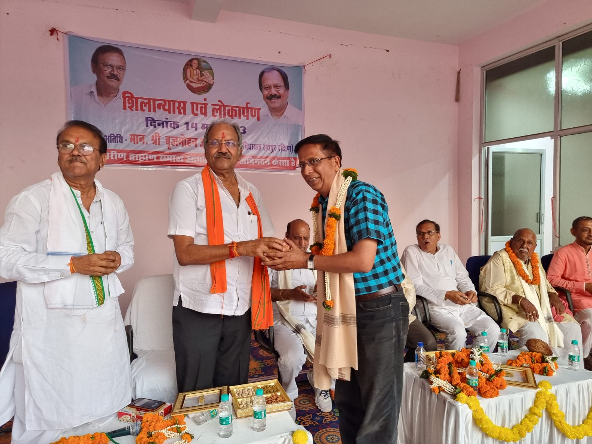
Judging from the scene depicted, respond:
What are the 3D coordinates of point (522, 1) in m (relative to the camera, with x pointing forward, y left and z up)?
(4.40, -2.52, 2.45)

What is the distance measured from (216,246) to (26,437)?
109cm

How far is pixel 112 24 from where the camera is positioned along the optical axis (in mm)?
4020

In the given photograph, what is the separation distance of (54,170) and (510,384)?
413cm

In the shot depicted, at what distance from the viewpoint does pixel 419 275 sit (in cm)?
374

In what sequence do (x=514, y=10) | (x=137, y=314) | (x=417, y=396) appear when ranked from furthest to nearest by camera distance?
1. (x=514, y=10)
2. (x=137, y=314)
3. (x=417, y=396)

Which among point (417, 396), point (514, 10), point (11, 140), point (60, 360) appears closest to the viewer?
point (60, 360)

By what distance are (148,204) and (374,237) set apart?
3.22m

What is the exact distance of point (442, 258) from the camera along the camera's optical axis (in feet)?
12.6

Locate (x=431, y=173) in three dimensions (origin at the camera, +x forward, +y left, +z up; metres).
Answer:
(5.54, -1.90, 0.68)

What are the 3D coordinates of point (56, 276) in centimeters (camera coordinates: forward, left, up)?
(160, 97, -22)

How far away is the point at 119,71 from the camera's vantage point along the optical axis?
4059mm

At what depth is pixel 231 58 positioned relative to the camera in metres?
4.47

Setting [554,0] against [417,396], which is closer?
[417,396]

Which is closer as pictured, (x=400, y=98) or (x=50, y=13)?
(x=50, y=13)

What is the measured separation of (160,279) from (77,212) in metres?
1.26

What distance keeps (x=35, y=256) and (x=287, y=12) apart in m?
4.00

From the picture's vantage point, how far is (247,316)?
2066 millimetres

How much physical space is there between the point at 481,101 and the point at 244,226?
4727 mm

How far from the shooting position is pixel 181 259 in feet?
6.10

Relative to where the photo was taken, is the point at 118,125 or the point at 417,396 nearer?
the point at 417,396

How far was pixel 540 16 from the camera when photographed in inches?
177

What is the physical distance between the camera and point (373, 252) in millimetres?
1701
